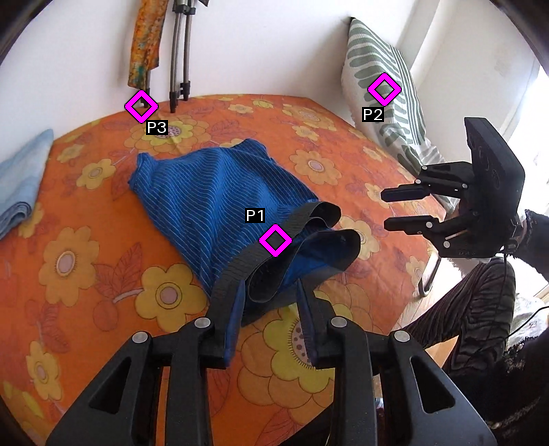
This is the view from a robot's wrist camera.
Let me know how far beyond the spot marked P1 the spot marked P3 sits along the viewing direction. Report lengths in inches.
7.9 inches
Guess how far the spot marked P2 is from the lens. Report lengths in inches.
20.6 inches
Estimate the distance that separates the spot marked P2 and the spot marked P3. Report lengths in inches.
29.1 inches
